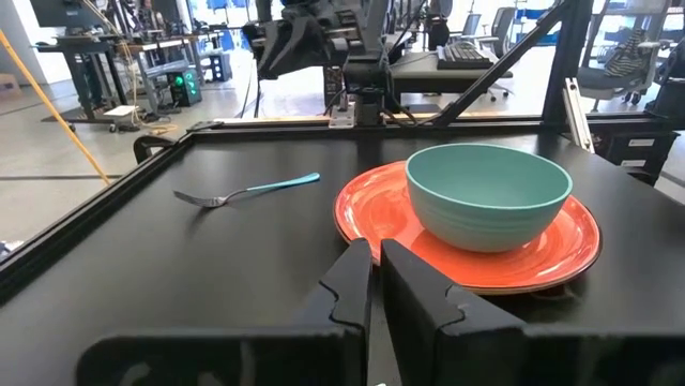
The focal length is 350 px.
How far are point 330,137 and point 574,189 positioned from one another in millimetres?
420

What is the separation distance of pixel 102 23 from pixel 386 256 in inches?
176.81

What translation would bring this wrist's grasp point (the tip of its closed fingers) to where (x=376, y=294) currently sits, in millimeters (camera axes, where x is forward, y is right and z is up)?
(193, 17, -67)

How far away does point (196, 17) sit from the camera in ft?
14.908

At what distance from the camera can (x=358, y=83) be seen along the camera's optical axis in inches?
26.06

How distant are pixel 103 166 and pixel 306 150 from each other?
286.7cm

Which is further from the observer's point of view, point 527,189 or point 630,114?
point 630,114

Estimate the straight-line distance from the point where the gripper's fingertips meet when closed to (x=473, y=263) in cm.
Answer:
23.1

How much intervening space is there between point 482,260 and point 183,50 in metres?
5.184

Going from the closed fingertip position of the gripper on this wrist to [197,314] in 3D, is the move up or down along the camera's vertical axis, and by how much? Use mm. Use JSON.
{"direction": "down", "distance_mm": 82}

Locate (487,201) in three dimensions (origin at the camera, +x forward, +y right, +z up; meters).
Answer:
(0.388, 0.160, -0.006)

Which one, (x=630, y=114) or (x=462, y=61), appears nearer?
(x=630, y=114)

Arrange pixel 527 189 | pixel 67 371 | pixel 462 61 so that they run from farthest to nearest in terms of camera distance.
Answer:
1. pixel 462 61
2. pixel 527 189
3. pixel 67 371

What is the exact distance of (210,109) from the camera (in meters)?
4.020

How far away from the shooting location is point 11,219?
2104 mm

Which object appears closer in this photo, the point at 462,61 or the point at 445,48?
the point at 462,61

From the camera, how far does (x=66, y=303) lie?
311 millimetres

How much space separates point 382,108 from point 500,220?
0.461 m

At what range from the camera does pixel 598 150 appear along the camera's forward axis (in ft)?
2.217

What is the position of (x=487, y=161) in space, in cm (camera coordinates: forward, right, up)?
(38.8, 16.0, 3.9)

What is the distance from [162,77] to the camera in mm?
4325

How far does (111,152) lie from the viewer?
3.053 m

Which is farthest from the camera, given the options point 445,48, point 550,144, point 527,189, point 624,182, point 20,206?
point 20,206

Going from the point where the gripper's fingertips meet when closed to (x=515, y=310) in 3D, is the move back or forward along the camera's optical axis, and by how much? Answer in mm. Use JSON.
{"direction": "forward", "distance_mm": 167}

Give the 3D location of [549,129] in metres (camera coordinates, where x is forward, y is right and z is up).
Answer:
(0.658, 0.391, 0.127)

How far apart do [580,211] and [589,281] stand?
0.274 ft

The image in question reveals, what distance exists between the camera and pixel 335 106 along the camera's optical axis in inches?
31.73
